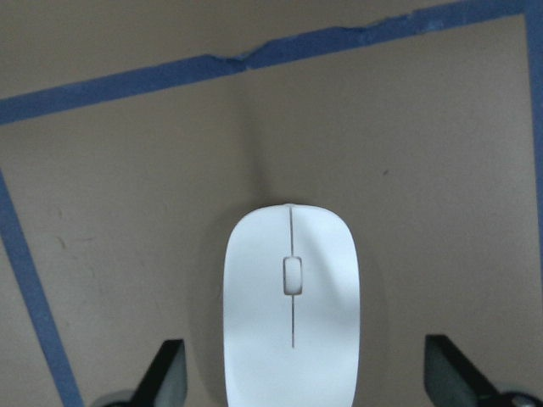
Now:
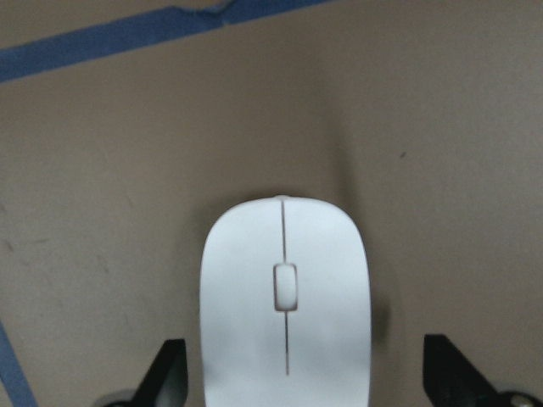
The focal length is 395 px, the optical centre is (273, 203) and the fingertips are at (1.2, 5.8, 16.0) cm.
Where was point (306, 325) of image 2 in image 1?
[309, 306]
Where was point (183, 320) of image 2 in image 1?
[204, 306]
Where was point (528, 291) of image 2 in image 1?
[487, 284]
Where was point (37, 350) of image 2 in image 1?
[79, 332]
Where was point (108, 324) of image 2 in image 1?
[141, 309]
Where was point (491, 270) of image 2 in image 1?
[457, 266]
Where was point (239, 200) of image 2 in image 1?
[255, 207]
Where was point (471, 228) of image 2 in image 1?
[440, 232]
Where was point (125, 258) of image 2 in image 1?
[159, 253]
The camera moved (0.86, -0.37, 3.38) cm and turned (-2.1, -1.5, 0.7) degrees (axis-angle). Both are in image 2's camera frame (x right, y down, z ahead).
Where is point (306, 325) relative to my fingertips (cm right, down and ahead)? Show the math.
In image 1: (309, 306)
Lens distortion: small
Without the rotation = (309, 306) rotated by (2.1, 1.5, -0.7) degrees = (320, 290)
Shift in y = 290 - 325 = -35 px
Pixels from centre = 290 - 203 = 87 px
Depth = (focal length * move down - pixels from centre * move ahead) / shift = (395 * (-0.37) - 87 * 3.38) / (-35) = (-146.15 - 294.06) / (-35) = -440.21 / (-35) = 12.6 cm
Right of the camera = (x - centre x) * depth / focal length = (306 - 273) * 12.6 / 395 = 1.1 cm
Down from the camera = (y - centre y) * depth / focal length = (325 - 203) * 12.6 / 395 = 3.9 cm
From the fingertips = (right, down, depth) - fingertips = (1.1, 3.9, 12.6) - (1.2, 5.8, 16.0) = (-0.1, -1.9, -3.4) cm
Between the fingers? no
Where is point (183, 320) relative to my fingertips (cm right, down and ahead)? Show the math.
In image 1: (204, 306)
Lens distortion: small
Without the rotation = (204, 306) rotated by (2.1, 1.5, -0.7) degrees = (216, 291)
Shift in x = 216 - 183 = 33 px
Pixels from centre = 216 - 273 = -57 px
Depth = (focal length * move right - pixels from centre * move ahead) / shift = (395 * 0.86 - (-57) * 3.38) / 33 = (339.7 - (-192.66)) / 33 = 532.36 / 33 = 16.1 cm
Right of the camera = (x - centre x) * depth / focal length = (183 - 273) * 16.1 / 395 = -3.7 cm
Down from the camera = (y - centre y) * depth / focal length = (320 - 203) * 16.1 / 395 = 4.8 cm
From the fingertips = (right, down, depth) - fingertips = (-3.7, 4.8, 16.1) - (1.2, 5.8, 16.0) = (-4.9, -1.0, 0.1) cm
Between the fingers? maybe
